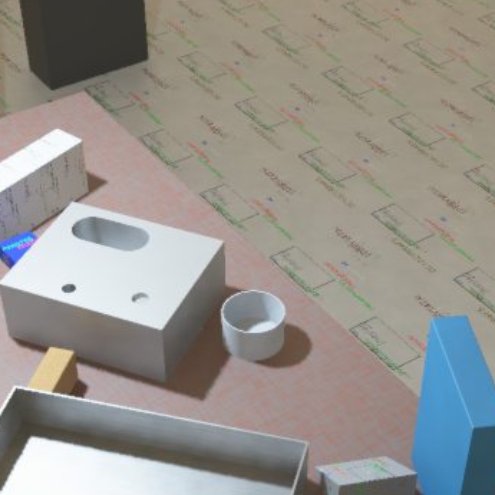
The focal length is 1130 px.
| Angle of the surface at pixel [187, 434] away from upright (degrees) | 0 |
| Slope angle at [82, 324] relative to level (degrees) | 90 |
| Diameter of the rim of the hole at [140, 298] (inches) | 0.7 |
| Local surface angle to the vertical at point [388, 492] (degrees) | 0 |
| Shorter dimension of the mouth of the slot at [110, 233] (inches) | 1.6 |
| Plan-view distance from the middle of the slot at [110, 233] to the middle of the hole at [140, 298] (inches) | 4.3 |
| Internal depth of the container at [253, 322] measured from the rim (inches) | 1.4 |
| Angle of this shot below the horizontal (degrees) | 38 |
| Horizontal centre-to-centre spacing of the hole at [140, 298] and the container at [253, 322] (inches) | 4.4 |
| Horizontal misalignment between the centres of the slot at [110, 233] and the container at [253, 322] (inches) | 6.8 |
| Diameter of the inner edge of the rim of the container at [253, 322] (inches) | 2.5 |
